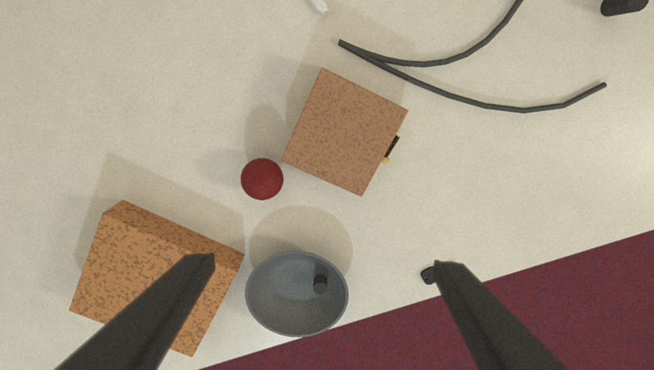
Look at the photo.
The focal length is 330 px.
Query: Between the surface at (389, 272) and the bolt at (390, 149), what's closest to the camera?
Result: The bolt at (390, 149), it seems.
Query: I'd like the distance from the camera to the box at (343, 132). Roughly is fine.
Result: It's 286 millimetres away.
Query: whats closer to the camera the cap at (320, 284) or the ball at (261, 179)
Result: The ball is closest.
Query: Distance from the key at (427, 275) to the ball at (261, 179)? Roughly is fine.
Result: It's about 214 millimetres.
Query: I'm checking: the key at (427, 275) further than 200 millimetres from the camera? (Y/N)
Result: Y
